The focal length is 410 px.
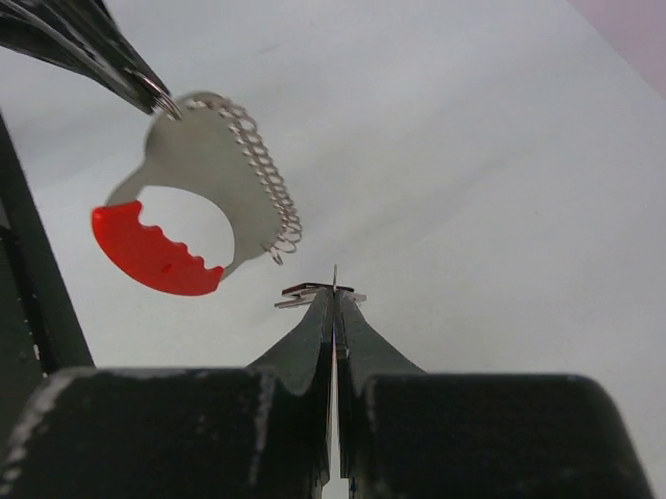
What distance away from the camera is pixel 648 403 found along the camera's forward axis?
375 mm

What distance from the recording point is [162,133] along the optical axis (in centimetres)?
16.3

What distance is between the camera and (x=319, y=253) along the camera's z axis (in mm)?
418

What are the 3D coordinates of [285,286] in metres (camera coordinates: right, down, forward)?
(-0.052, 0.034, 0.406)

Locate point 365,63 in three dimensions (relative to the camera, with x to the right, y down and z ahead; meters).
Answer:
(0.034, -0.232, 0.497)

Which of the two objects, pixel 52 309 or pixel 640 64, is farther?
pixel 640 64

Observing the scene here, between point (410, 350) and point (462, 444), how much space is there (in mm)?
371

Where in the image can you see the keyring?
(198,177)

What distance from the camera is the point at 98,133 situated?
1.510 feet

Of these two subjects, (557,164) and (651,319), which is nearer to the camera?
(651,319)

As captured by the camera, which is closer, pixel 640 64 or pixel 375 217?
pixel 375 217

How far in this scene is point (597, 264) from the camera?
0.42 metres

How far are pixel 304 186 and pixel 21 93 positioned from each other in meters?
0.36

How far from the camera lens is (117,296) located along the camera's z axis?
0.40 metres

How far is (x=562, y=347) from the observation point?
0.39 meters

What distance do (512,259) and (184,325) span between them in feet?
1.10

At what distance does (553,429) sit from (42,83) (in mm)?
623

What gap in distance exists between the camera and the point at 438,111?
0.48m
